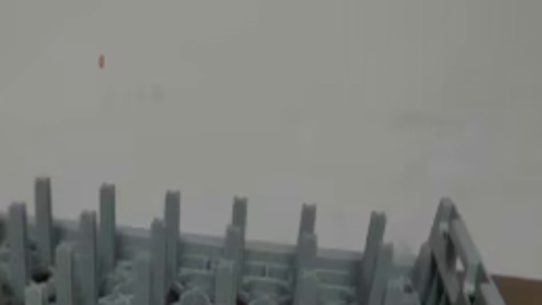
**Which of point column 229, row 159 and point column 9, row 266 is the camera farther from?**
My answer is point column 229, row 159.

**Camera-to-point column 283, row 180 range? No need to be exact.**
Maybe 64 cm.

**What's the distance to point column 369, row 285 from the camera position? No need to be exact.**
Point column 369, row 285 sits about 55 cm away.

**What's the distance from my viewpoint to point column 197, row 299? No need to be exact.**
52 cm or so.

